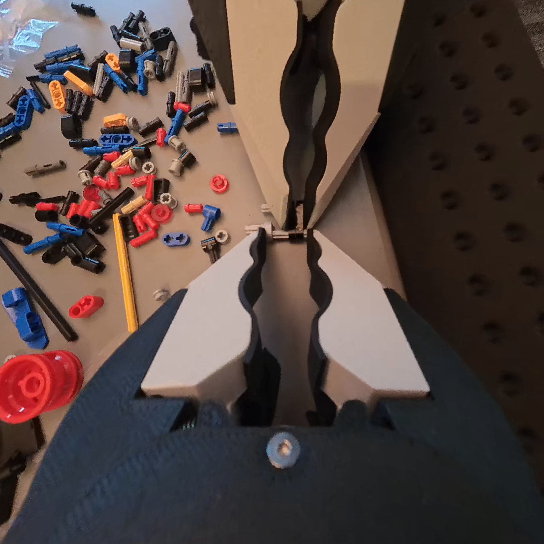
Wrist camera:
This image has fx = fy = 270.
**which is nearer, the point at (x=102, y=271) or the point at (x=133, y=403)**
the point at (x=133, y=403)

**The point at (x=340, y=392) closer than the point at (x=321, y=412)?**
yes

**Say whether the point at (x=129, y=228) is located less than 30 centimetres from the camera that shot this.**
yes

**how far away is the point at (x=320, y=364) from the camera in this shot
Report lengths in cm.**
7.1 centimetres

